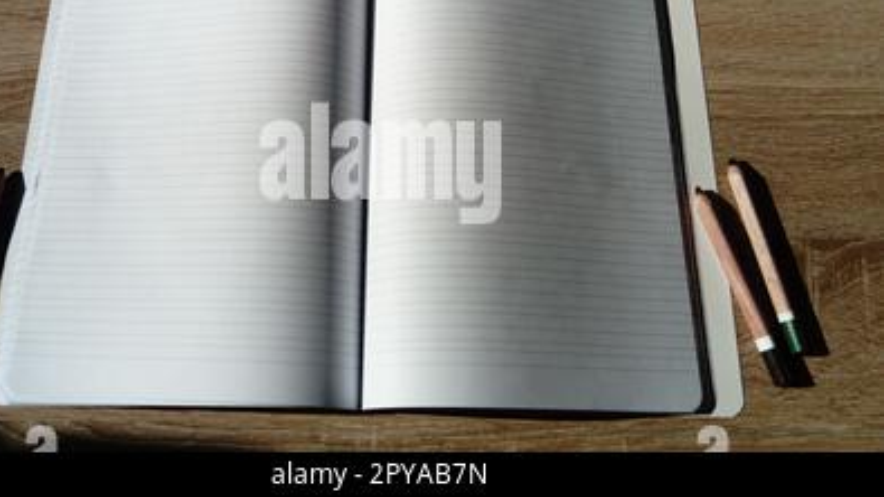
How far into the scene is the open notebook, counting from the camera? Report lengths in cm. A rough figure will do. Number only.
57
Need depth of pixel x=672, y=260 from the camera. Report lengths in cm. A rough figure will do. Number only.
59
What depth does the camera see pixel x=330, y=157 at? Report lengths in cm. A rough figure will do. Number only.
59
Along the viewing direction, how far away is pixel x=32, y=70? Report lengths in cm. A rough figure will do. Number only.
63
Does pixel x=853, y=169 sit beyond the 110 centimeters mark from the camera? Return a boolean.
False
